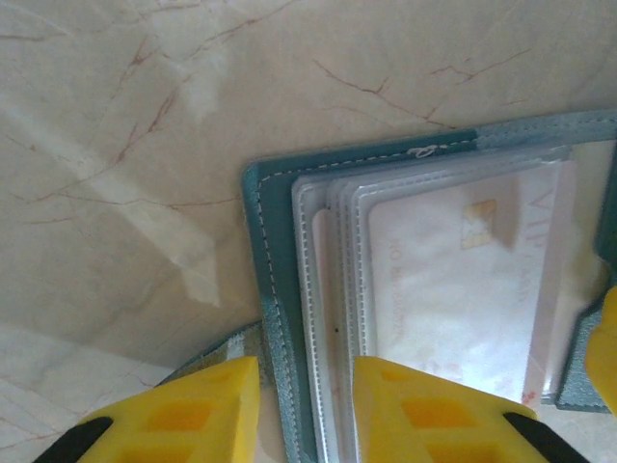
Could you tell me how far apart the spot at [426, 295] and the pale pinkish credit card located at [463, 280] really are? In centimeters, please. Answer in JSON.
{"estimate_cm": 1.1}
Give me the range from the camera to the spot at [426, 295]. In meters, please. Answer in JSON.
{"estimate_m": 0.093}
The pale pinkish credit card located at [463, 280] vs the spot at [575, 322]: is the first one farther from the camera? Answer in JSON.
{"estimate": false}
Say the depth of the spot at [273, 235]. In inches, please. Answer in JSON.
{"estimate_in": 3.4}
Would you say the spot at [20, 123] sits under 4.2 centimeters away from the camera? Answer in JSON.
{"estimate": false}
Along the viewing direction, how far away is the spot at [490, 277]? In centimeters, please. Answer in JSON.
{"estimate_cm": 9.7}
